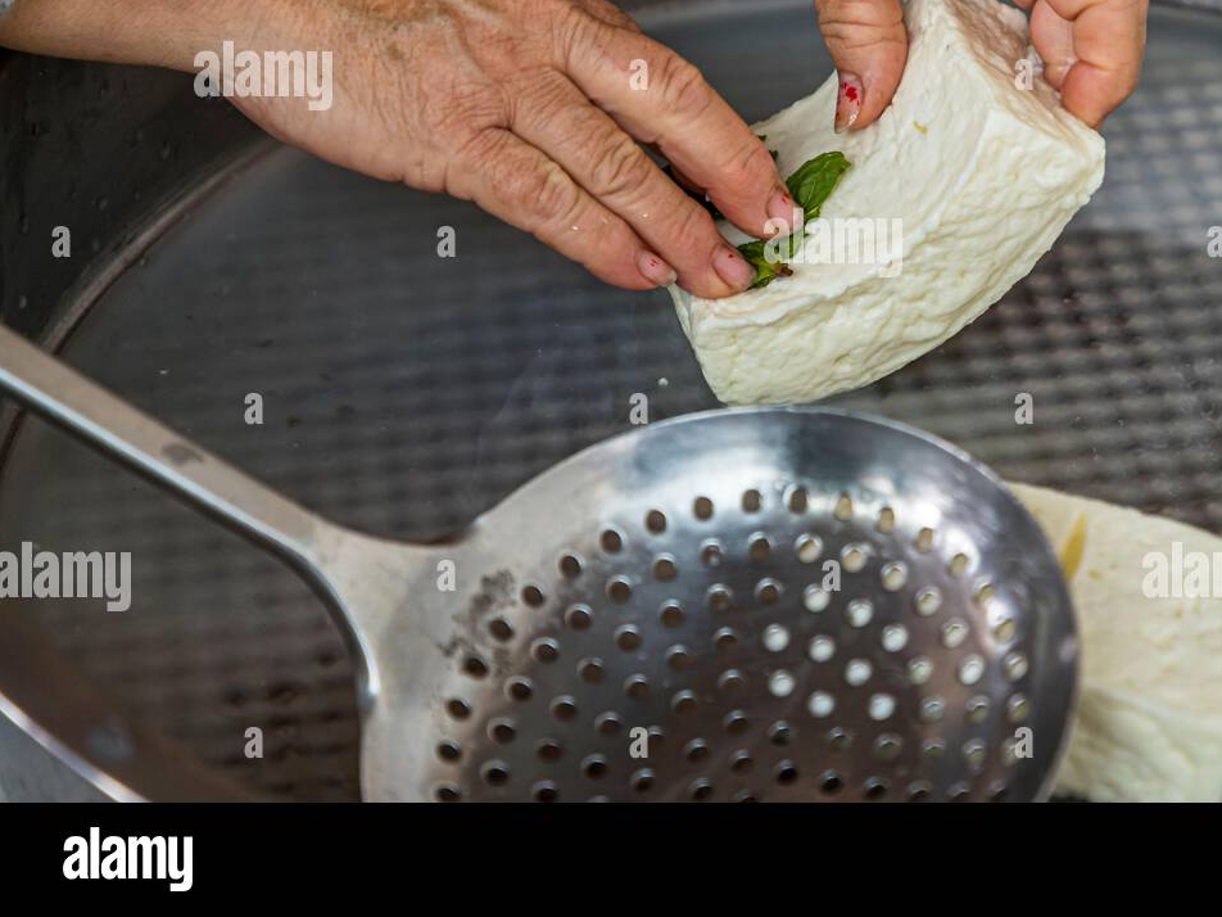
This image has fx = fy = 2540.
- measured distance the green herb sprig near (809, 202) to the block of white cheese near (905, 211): 33 millimeters
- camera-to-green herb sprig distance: 740 millimeters
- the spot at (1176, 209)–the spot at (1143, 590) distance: 168 millimeters
